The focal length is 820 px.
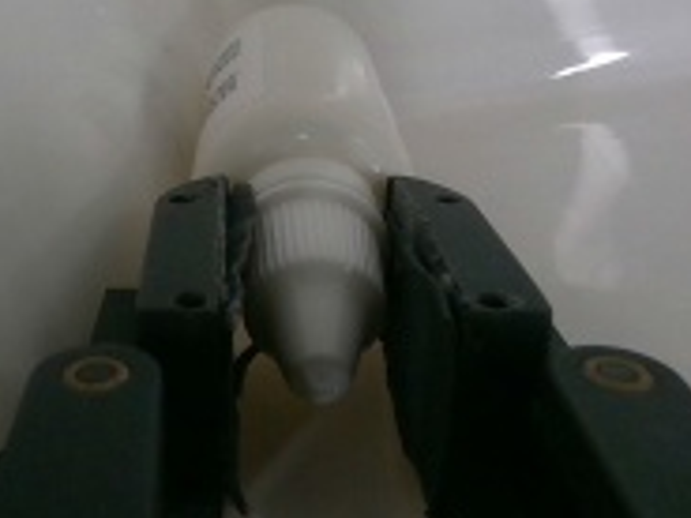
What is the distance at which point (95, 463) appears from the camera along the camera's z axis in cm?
6.0

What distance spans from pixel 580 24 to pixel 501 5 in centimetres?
1.6

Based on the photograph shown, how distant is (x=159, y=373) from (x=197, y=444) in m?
0.012

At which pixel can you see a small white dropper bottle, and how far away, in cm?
(298, 121), 12.3 cm

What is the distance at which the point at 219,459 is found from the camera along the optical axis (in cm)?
8.1

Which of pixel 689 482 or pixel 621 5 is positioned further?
pixel 621 5

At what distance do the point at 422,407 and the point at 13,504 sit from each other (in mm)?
47

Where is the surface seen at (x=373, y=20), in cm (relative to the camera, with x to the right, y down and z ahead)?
(0.5, -4.9, 16.6)

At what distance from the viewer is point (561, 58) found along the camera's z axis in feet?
0.560

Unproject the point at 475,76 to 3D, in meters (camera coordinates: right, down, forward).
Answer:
(0.026, -0.038, 0.173)

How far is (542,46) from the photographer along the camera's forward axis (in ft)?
0.555

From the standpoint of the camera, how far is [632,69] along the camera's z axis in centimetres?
17.2

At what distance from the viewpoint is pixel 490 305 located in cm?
8.2

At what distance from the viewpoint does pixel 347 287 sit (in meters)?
0.096

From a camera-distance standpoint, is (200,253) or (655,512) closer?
(655,512)

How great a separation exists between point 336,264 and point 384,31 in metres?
0.086

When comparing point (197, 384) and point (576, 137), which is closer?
point (197, 384)

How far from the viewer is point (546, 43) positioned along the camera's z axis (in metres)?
0.169
